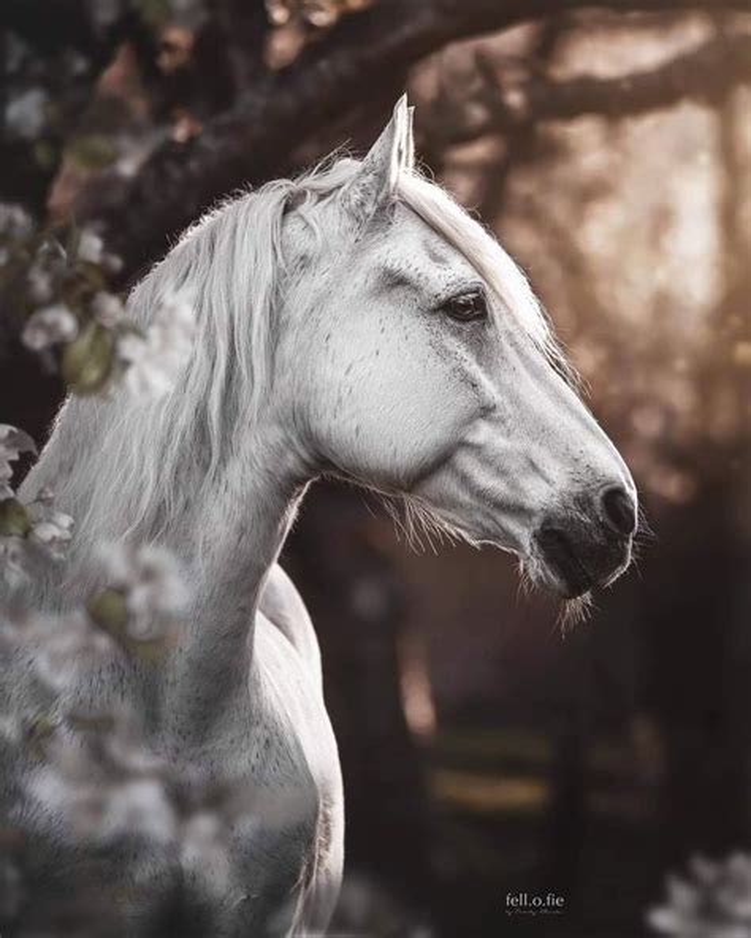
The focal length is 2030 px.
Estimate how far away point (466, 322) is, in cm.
350.7
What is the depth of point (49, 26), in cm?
493.8
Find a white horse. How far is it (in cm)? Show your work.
Position in the image: (287, 411)
Endpoints: (141, 930), (407, 113)
Size in pixels = √((407 - 141)² + (930 - 113)²) = 859 px
True size ≈ 150.0 cm
Distance = focal length × true size / size in pixels = 2030 × 150.0 / 859 = 354.5 cm
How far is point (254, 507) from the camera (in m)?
3.551
